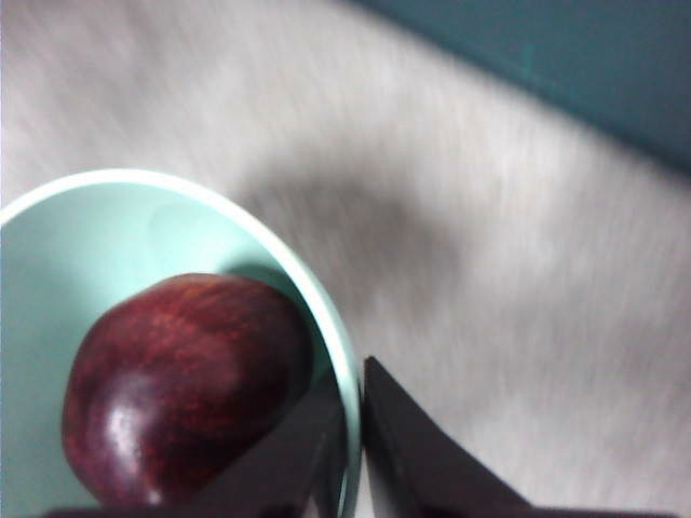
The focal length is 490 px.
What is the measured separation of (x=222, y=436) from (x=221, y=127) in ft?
0.396

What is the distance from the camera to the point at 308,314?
141mm

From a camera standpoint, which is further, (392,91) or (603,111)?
(392,91)

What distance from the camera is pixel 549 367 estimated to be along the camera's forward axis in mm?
151

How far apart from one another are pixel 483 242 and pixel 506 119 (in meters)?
0.041

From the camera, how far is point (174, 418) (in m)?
0.103

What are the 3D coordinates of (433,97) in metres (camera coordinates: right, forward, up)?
(0.027, 0.165, 0.054)

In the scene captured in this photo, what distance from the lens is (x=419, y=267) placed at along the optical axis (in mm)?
163

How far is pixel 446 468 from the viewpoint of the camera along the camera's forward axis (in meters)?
0.074

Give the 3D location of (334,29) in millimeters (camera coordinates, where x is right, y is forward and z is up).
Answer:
(-7, 176, 82)

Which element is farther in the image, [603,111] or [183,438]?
[603,111]

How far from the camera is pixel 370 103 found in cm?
17.1

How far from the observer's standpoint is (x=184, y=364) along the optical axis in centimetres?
10.6

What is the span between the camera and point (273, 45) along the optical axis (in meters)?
0.182

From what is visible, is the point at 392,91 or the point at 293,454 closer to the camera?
the point at 293,454

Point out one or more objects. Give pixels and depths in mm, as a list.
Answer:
- plum (184, 389): 104 mm

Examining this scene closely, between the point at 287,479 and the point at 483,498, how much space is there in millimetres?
28
